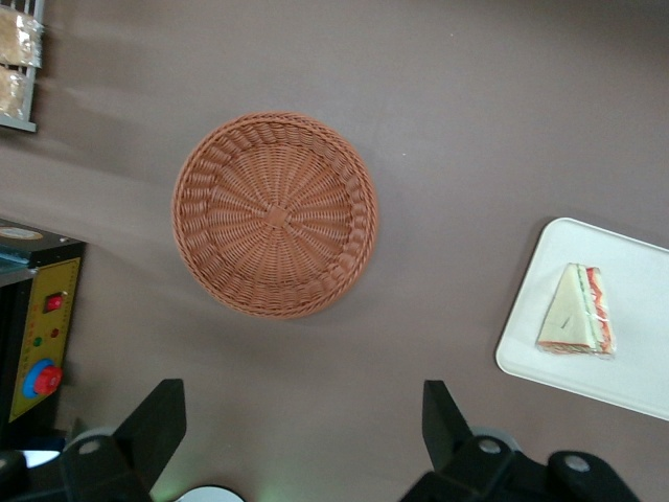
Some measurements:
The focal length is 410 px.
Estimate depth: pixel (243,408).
Roughly 676 mm.
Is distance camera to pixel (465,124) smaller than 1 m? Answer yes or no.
yes
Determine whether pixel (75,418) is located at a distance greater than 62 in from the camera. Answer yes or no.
no
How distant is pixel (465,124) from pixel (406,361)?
Close to 381 mm.
